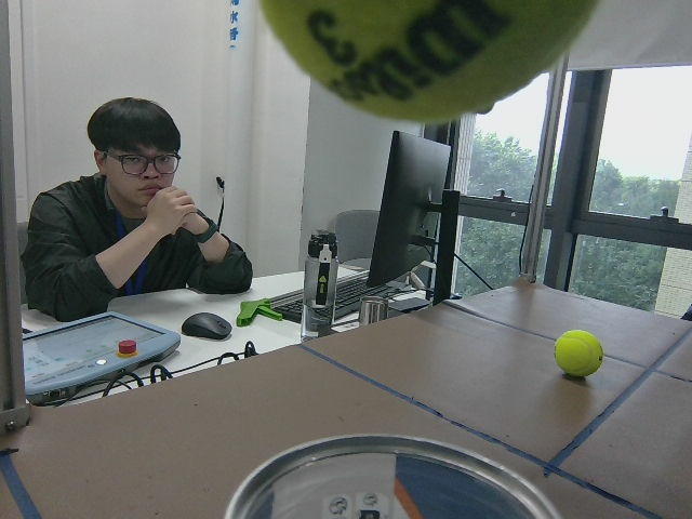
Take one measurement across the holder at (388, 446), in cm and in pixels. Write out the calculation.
Actual span: about 25.9 cm
Opposite edges: (248, 476), (521, 476)
Span in pixels = 521 - 248 = 273 px
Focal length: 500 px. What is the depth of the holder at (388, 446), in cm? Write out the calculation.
Depth = focal length * actual span / span in pixels = 500 * 25.9 / 273 = 47.4 cm
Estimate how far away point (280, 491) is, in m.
0.44
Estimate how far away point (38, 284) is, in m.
1.05
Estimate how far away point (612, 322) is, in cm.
104.3
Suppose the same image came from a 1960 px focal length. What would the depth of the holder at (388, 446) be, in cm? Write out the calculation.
Depth = focal length * actual span / span in pixels = 1960 * 25.9 / 273 = 185.9 cm
